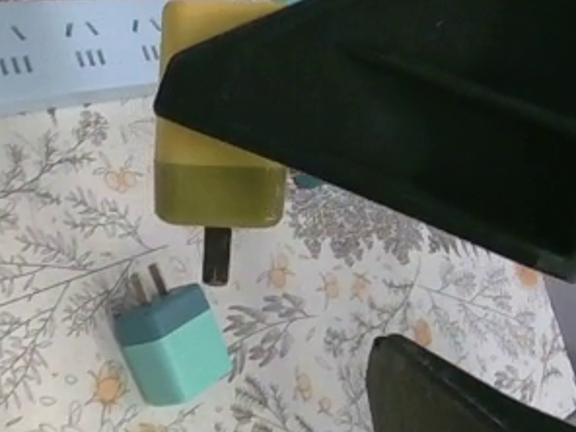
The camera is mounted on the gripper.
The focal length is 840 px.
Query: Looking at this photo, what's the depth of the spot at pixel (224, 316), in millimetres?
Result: 437 millimetres
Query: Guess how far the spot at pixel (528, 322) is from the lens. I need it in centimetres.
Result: 68.9 centimetres
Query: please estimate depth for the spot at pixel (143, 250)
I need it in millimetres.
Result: 406 millimetres
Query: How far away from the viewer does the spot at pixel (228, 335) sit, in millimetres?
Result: 435 millimetres
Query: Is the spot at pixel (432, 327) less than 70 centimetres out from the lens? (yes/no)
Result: yes
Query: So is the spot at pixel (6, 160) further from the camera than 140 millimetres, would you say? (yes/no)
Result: yes
